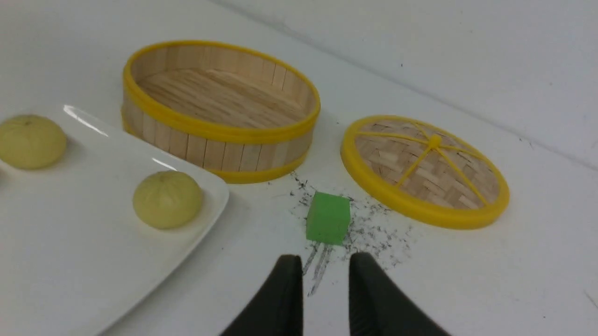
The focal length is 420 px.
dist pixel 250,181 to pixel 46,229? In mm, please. The distance is about 188 mm.
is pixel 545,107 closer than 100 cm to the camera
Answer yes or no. Yes
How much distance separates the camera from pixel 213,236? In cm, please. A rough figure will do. Estimated at 38 cm.
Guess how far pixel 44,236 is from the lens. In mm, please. Estimated at 332 mm.
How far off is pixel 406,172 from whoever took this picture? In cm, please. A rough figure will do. It's about 49 cm away.
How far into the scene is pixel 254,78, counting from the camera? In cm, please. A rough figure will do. Estimated at 59 cm.
